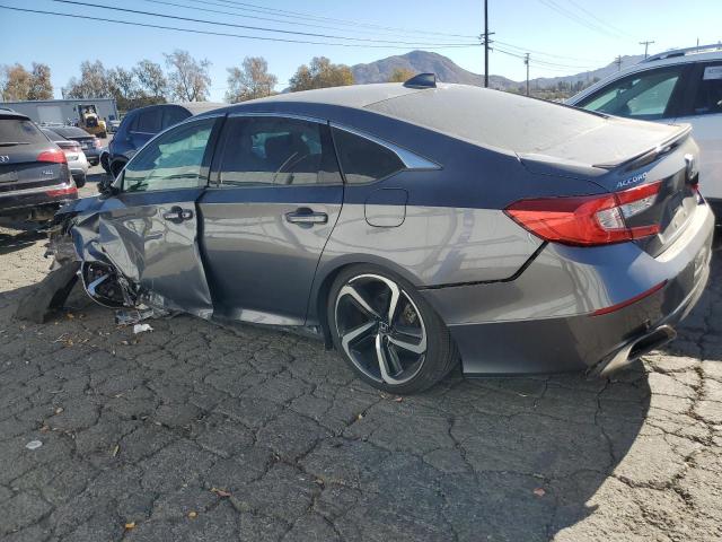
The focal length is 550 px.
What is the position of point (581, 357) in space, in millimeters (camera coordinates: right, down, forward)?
(951, 372, 2393)

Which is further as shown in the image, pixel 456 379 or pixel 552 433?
pixel 456 379

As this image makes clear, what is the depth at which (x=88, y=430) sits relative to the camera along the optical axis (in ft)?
9.86

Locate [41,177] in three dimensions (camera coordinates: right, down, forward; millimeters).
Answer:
(-4130, -1202, 7164)

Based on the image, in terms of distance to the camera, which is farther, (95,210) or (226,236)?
(95,210)

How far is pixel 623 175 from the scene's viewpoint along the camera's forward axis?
2.34 m

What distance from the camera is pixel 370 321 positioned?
3.04 meters

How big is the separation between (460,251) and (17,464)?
2.41 m

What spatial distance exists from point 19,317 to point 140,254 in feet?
5.02

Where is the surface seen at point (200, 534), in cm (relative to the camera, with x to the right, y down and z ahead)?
(-64, 104, 219)

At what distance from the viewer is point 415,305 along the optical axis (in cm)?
274

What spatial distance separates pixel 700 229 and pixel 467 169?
4.31 ft

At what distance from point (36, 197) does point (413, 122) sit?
241 inches

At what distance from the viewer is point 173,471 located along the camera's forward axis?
8.52ft

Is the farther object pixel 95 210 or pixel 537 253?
pixel 95 210

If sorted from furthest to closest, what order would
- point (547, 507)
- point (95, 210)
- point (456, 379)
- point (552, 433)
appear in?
point (95, 210), point (456, 379), point (552, 433), point (547, 507)

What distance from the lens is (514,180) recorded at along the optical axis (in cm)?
239

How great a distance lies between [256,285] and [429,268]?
128 cm

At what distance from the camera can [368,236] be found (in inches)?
109

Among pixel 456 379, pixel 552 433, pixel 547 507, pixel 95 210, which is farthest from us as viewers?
pixel 95 210

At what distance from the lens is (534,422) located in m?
2.75

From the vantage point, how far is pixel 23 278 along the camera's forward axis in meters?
6.07

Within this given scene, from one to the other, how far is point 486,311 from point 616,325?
53 cm
